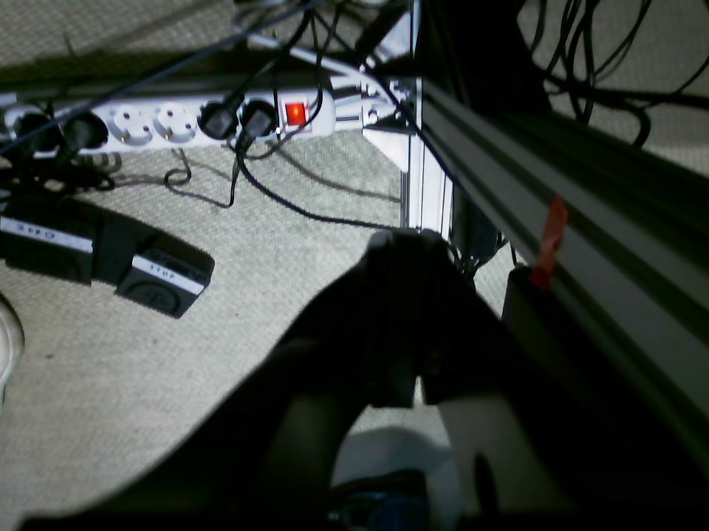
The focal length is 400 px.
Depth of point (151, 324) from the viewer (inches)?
27.3 in.
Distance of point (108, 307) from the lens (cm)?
67.0 cm.
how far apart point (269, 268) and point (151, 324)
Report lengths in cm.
22.0 cm.
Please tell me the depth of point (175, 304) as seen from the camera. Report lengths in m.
0.647 m.
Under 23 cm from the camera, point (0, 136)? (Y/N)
N.
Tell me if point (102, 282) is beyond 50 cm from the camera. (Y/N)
Y.
